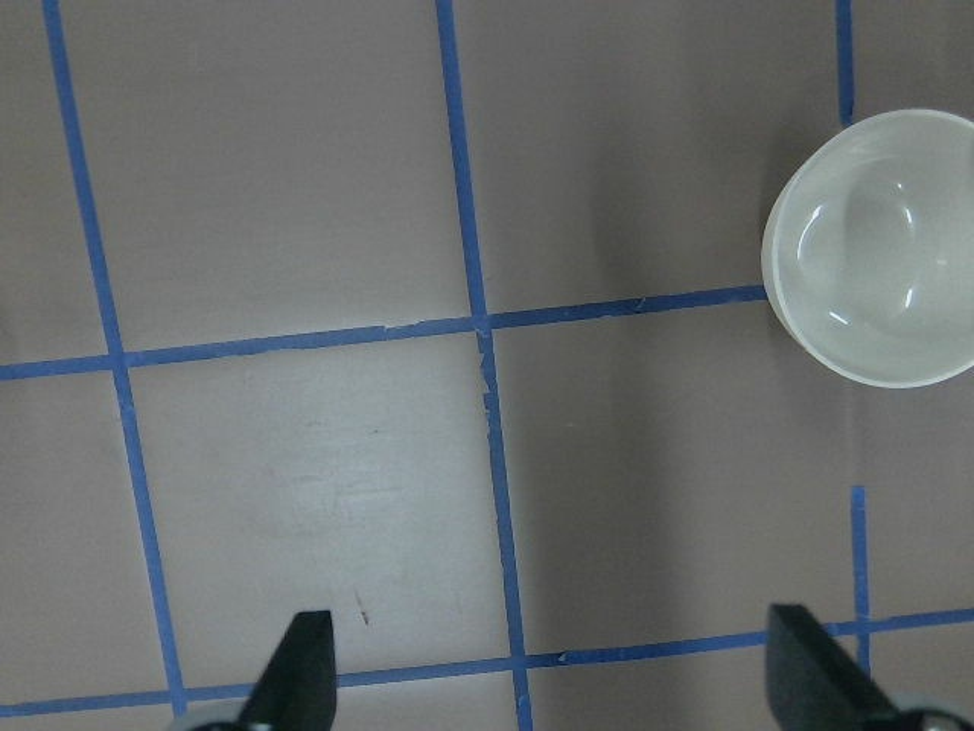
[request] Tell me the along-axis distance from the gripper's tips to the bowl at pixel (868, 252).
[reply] Around 0.310 metres
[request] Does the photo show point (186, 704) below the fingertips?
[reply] Yes
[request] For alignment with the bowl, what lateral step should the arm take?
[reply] 0.229 metres to the right
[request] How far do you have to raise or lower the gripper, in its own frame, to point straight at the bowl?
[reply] 0.098 metres up
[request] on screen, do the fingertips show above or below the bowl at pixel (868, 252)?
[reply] Below
